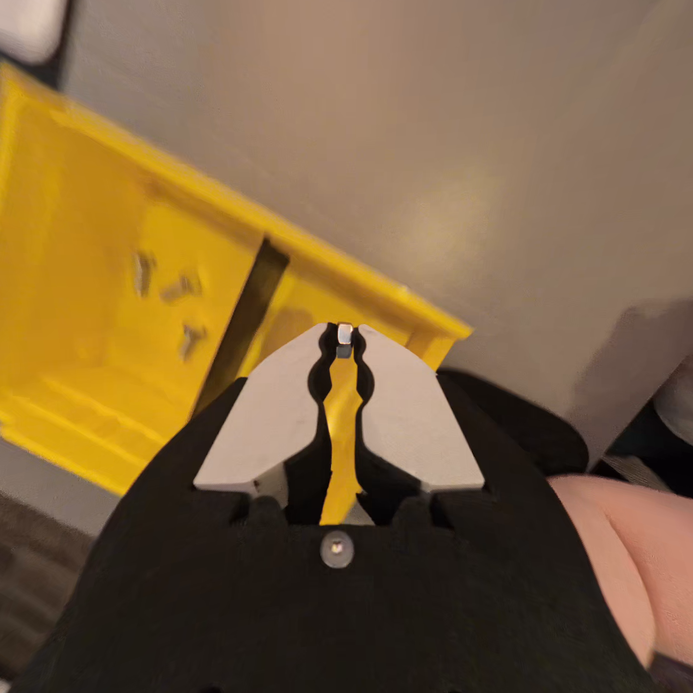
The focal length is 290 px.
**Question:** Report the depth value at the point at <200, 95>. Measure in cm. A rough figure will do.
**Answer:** 24 cm

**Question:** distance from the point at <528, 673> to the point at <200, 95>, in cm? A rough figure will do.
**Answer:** 35 cm

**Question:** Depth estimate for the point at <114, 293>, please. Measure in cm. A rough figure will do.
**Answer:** 27 cm

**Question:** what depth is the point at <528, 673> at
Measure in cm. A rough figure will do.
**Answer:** 4 cm

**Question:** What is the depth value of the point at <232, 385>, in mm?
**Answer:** 92 mm

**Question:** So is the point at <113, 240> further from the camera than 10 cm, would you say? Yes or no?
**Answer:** yes

